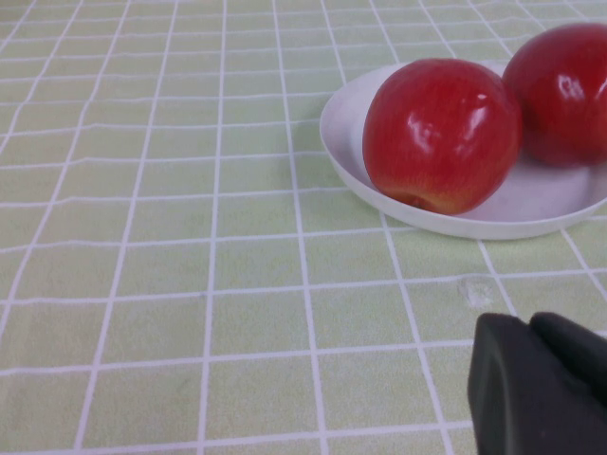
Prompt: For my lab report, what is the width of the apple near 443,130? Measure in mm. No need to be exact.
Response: 80 mm

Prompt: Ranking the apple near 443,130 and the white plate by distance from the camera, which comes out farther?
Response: The white plate

